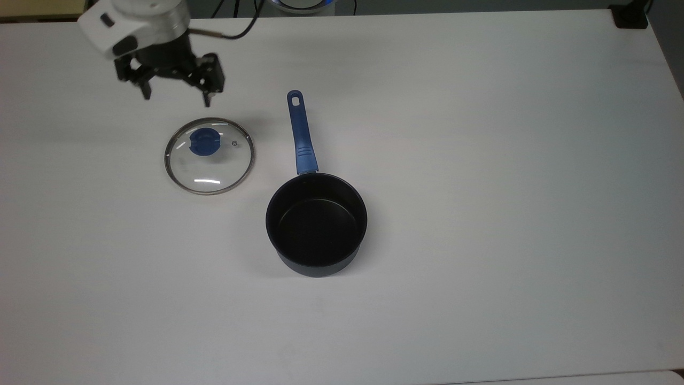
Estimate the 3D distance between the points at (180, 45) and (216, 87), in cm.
9.9
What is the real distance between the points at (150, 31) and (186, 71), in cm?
12.0
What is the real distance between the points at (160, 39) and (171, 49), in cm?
3.1
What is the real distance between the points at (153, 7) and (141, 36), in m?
0.042
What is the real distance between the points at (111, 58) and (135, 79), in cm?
14.4
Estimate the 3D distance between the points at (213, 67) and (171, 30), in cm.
9.8
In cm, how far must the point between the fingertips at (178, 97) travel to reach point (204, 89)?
7.0
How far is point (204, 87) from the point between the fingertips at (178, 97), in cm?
7.2
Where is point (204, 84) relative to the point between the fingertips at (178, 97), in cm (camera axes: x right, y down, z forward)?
5.5, -1.0, -4.7
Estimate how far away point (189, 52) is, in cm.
65.2
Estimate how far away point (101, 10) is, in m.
0.559
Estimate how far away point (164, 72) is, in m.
0.688
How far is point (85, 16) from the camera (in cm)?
56.0
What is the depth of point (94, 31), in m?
0.553
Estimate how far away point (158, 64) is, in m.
0.631
